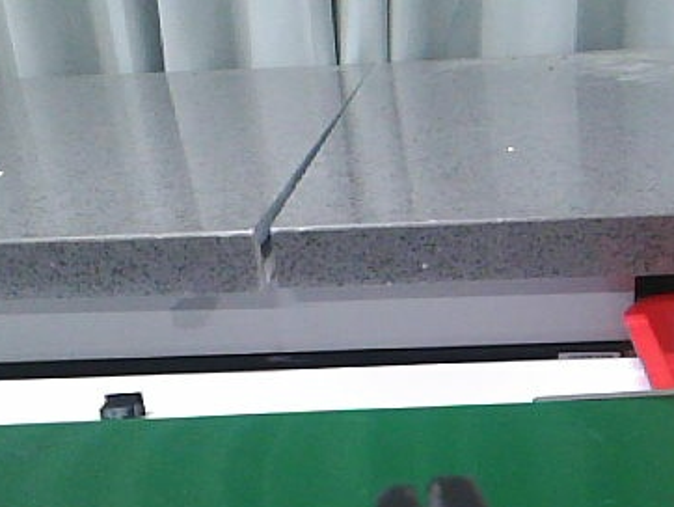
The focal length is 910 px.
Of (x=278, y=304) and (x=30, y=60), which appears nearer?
(x=278, y=304)

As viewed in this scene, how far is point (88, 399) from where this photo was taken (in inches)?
22.59

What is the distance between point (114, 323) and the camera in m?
0.591

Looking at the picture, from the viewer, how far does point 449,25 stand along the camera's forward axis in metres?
1.120

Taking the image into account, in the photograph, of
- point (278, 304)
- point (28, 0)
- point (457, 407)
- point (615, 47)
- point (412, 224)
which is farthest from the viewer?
point (28, 0)

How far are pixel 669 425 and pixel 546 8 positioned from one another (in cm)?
80.7

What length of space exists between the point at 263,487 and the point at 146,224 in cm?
26.7

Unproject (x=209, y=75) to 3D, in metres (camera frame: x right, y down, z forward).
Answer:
(-0.149, -0.209, 1.119)

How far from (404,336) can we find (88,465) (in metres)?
0.249

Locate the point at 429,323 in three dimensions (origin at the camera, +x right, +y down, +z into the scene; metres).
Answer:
(0.057, 0.044, 0.568)

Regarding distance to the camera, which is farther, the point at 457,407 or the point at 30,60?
the point at 30,60

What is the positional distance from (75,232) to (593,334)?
321mm

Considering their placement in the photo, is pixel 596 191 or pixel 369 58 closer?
pixel 596 191

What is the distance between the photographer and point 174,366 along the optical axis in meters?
0.599

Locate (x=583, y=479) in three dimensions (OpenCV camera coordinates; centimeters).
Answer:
(9.0, 8.2, 32.5)

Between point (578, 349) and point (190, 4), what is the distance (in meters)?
0.754

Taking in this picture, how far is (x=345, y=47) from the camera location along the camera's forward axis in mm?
1126

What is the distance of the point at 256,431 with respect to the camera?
1.250ft

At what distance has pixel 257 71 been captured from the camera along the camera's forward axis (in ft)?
3.631

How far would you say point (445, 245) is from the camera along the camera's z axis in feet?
1.747

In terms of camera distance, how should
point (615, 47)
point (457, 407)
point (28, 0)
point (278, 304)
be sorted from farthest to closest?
point (28, 0)
point (615, 47)
point (278, 304)
point (457, 407)

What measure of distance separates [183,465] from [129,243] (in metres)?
0.218

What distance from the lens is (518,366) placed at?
55.5 cm
